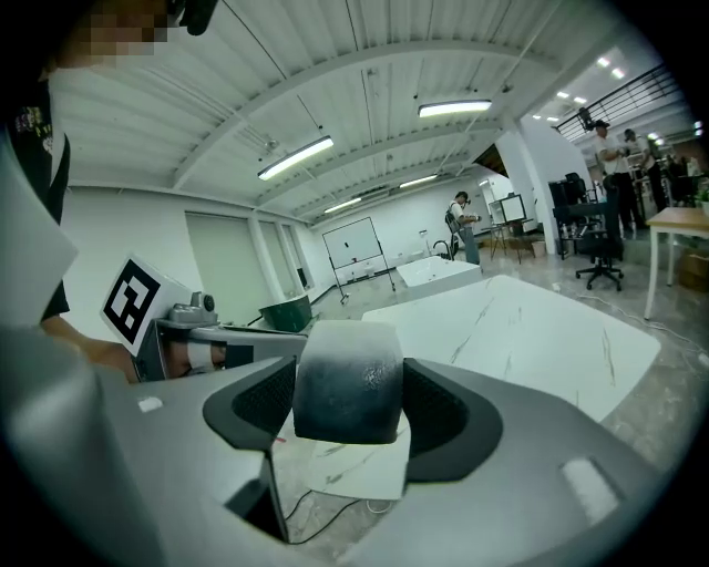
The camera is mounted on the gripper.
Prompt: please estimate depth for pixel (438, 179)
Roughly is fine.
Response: approximately 4.4 metres

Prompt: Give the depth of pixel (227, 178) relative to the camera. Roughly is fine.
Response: approximately 2.1 metres

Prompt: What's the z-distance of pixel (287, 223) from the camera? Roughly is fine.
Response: approximately 4.6 metres

